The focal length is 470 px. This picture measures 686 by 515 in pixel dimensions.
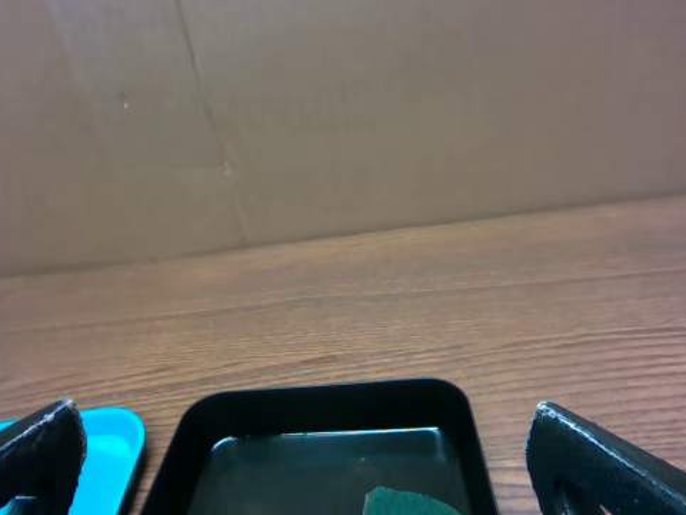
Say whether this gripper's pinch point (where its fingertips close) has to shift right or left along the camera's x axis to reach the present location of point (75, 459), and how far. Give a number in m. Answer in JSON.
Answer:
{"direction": "left", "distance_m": 0.045}

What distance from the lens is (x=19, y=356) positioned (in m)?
0.482

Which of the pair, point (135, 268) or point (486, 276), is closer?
point (486, 276)

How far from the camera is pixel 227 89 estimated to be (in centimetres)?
55.5

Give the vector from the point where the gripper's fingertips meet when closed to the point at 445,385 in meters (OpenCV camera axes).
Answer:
(0.073, 0.047, 0.207)

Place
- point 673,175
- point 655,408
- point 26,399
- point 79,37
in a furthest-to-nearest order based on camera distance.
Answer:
1. point 673,175
2. point 79,37
3. point 26,399
4. point 655,408

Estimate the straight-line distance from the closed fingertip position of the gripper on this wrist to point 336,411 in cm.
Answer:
23.9

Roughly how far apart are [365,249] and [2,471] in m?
0.540

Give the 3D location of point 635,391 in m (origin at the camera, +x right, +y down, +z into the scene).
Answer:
(0.202, 0.093, 0.338)

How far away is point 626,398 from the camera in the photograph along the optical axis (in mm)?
334

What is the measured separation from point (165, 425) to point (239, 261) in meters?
0.290

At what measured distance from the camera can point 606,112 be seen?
57.6 cm

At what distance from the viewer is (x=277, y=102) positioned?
565 millimetres

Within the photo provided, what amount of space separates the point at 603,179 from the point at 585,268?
0.612 ft

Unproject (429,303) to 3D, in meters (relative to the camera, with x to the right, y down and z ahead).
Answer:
(0.084, 0.046, 0.468)

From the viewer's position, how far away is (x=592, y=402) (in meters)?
0.334

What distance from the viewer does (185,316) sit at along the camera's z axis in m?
0.512

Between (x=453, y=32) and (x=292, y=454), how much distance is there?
472mm

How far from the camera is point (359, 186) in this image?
61.8 cm

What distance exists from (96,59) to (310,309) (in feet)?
1.307

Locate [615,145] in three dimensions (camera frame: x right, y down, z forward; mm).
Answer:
(332, -138, 594)

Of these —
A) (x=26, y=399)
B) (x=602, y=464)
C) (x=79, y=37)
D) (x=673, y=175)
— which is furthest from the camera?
(x=673, y=175)

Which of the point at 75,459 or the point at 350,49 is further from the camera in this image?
the point at 350,49

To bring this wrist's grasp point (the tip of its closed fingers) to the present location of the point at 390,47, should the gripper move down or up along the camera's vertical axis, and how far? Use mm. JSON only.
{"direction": "up", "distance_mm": 276}

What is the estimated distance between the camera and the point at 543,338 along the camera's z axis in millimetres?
400

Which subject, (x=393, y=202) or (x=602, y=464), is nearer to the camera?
(x=602, y=464)

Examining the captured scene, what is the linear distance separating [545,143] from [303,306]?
36.3cm
